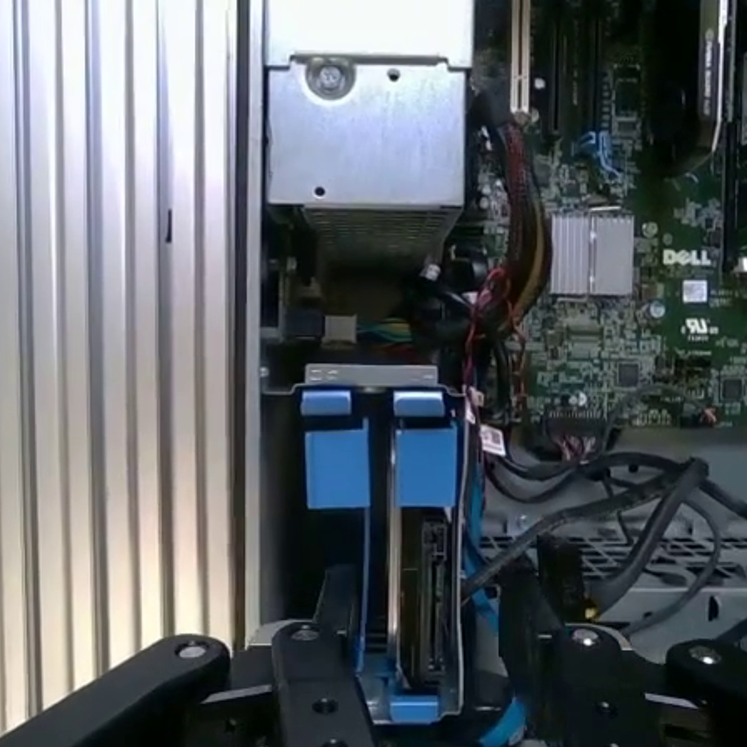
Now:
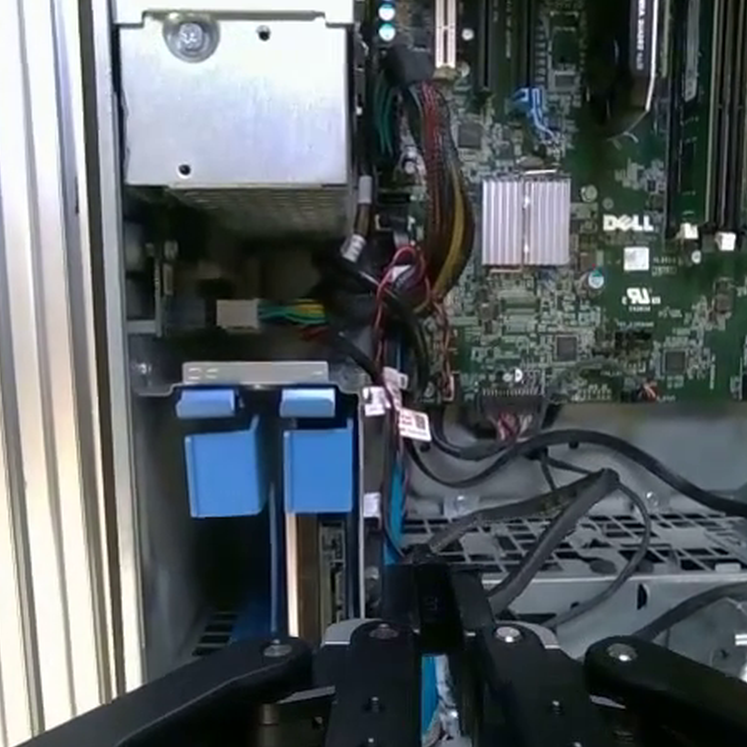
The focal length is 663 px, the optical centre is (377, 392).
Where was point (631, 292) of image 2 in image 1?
[689, 322]
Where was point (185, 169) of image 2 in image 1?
[320, 191]
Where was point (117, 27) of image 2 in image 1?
[267, 69]
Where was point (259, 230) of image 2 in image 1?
[351, 255]
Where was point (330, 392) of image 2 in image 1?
[439, 394]
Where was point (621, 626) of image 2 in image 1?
[697, 633]
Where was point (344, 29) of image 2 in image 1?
[463, 72]
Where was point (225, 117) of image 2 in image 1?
[357, 146]
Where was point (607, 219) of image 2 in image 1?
[667, 253]
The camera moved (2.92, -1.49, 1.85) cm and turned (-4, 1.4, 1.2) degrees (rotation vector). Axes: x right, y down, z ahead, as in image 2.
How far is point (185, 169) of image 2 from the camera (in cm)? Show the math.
Match in image 1: (320, 191)
Lens distortion: small
Without the rotation = (320, 191) rotated by (4, -1.4, -1.2) degrees = (297, 140)
Shift in x = 297 - 185 = 112 px
Pixels from centre = 297 - 377 = -80 px
Depth = (focal length * move right - pixels from centre * move ahead) / shift = (663 * 2.92 - (-80) * 1.85) / 112 = (1935.96 - (-148)) / 112 = 2083.96 / 112 = 18.6 cm
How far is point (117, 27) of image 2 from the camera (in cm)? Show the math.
Match in image 1: (267, 69)
Lens distortion: small
Without the rotation = (267, 69) rotated by (4, -1.4, -1.2) degrees = (238, 11)
Shift in x = 238 - 117 = 121 px
Pixels from centre = 238 - 377 = -139 px
Depth = (focal length * move right - pixels from centre * move ahead) / shift = (663 * 2.92 - (-139) * 1.85) / 121 = (1935.96 - (-257.15)) / 121 = 2193.11 / 121 = 18.1 cm
